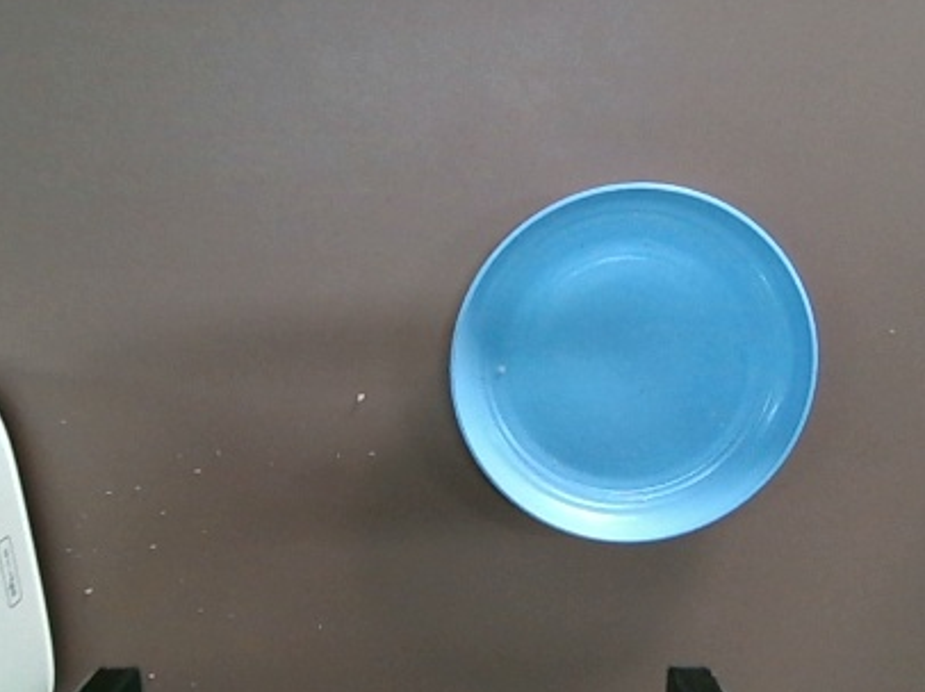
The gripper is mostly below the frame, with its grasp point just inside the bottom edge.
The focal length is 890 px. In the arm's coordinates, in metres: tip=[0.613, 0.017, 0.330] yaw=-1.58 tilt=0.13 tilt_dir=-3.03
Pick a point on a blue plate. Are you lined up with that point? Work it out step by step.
Blue plate: at (634, 356)
Where the gripper would land: (434, 333)
Offset right in the picture ~ 0.111 m
Offset up in the picture ~ -0.015 m
Picture right, in the arm's axes = (cos(yaw), sin(yaw)) = (cos(-1.58), sin(-1.58)) = (-0.009, -1.000)
Picture up, in the arm's axes = (-sin(yaw), cos(yaw)) = (1.000, -0.009)
Move = offset right * picture right + offset up * picture up = 0.111 * (-0.009, -1.000) + (-0.015) * (1.000, -0.009) = (-0.016, -0.111) m
New position = tip + move = (0.613, 0.017) + (-0.016, -0.111) = (0.597, -0.094) m
Length of the move = sqrt((-0.016)**2 + (-0.111)**2) = 0.112 m
Lined up (within 0.02 m)? 0.112 >= 0.02, so no
